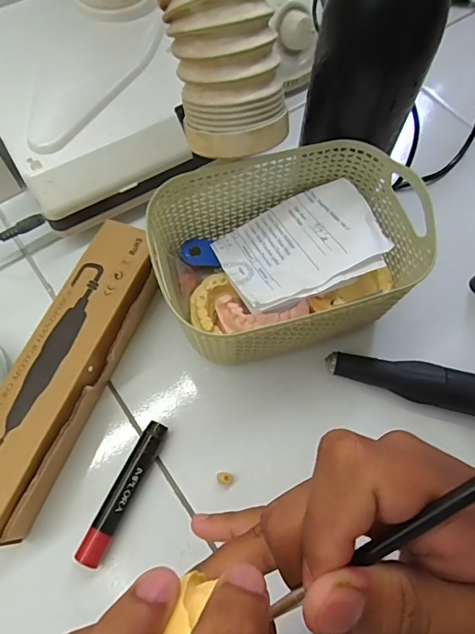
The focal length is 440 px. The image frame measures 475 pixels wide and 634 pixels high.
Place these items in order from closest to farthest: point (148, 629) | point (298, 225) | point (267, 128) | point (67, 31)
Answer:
point (148, 629), point (267, 128), point (298, 225), point (67, 31)

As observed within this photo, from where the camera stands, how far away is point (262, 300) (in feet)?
0.883

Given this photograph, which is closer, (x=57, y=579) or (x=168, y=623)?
(x=168, y=623)

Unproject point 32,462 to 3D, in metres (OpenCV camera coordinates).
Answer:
(-0.119, 0.085, 0.253)

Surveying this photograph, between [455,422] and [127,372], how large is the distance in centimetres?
23.0

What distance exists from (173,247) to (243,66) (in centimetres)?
13.9

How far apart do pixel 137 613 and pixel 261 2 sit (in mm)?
260

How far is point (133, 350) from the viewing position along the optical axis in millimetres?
318

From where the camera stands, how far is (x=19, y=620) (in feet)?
0.843

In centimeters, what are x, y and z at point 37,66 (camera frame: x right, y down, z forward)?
(-15.9, -19.9, 34.5)

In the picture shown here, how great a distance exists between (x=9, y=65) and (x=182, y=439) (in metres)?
0.324

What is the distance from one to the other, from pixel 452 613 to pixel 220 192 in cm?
26.3

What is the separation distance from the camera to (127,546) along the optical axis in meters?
0.273

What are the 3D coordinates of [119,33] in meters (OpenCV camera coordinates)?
(-0.093, -0.224, 0.344)

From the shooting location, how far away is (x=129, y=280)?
0.991 feet

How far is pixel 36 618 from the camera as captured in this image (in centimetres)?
25.8

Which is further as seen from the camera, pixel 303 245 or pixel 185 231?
pixel 185 231

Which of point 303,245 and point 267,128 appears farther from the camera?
point 303,245

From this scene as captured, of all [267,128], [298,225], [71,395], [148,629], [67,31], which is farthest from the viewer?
[67,31]

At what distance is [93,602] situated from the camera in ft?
0.852

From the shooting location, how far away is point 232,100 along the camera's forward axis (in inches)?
9.23

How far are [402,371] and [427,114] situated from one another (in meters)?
0.296

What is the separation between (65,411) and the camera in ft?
0.878
